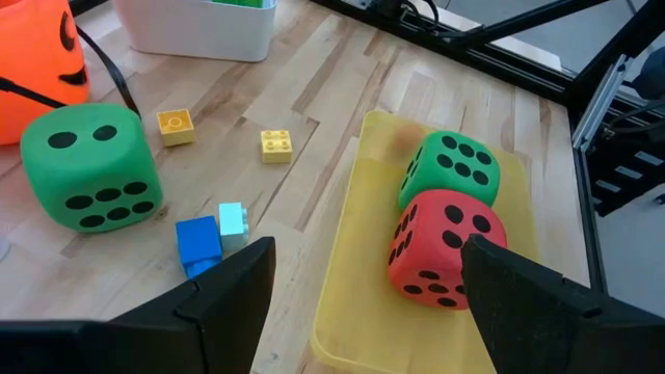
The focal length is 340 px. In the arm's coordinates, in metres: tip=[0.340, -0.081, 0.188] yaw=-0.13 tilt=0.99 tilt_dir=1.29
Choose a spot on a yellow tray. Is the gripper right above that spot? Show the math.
Yellow tray: at (379, 334)
Where the gripper would land: (291, 357)
Offset right in the image ≈ 0.077 m
Offset up in the image ≈ 0.022 m
Image right, in the arm's axes = (cos(yaw), sin(yaw)) = (cos(-0.13), sin(-0.13)) = (0.992, -0.130)
Image up, in the arm's axes = (-sin(yaw), cos(yaw)) = (0.130, 0.992)
Move = offset right × image right + offset up × image up = 0.077 × (0.992, -0.130) + 0.022 × (0.130, 0.992) = (0.079, 0.012) m
Goal = tip + move = (0.340, -0.081) + (0.079, 0.012) = (0.419, -0.069) m
Distance to move = √(0.079² + 0.012²) = 0.080 m
Lined up (within 0.02 m)? 0.080 ≥ 0.02, so no
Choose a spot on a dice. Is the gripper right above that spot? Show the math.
Dice: at (90, 171)
Where the gripper would land: (291, 357)
Offset right in the image ≈ -0.163 m
Offset up in the image ≈ 0.103 m
Image right, in the arm's axes = (cos(yaw), sin(yaw)) = (cos(-0.13), sin(-0.13)) = (0.992, -0.130)
Image up, in the arm's axes = (-sin(yaw), cos(yaw)) = (0.130, 0.992)
Move = offset right × image right + offset up × image up = -0.163 × (0.992, -0.130) + 0.103 × (0.130, 0.992) = (-0.148, 0.123) m
Goal = tip + move = (0.340, -0.081) + (-0.148, 0.123) = (0.192, 0.042) m
Distance to move = √((-0.148)² + 0.123²) = 0.192 m
Lined up (within 0.02 m)? 0.192 ≥ 0.02, so no
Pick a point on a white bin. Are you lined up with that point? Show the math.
White bin: at (183, 27)
Where the gripper would land: (291, 357)
Offset right in the image ≈ -0.168 m
Offset up in the image ≈ 0.356 m
Image right, in the arm's axes = (cos(yaw), sin(yaw)) = (cos(-0.13), sin(-0.13)) = (0.992, -0.130)
Image up, in the arm's axes = (-sin(yaw), cos(yaw)) = (0.130, 0.992)
Move = offset right × image right + offset up × image up = -0.168 × (0.992, -0.130) + 0.356 × (0.130, 0.992) = (-0.120, 0.375) m
Goal = tip + move = (0.340, -0.081) + (-0.120, 0.375) = (0.220, 0.294) m
Distance to move = √((-0.120)² + 0.375²) = 0.394 m
Lined up (within 0.02 m)? 0.394 ≥ 0.02, so no
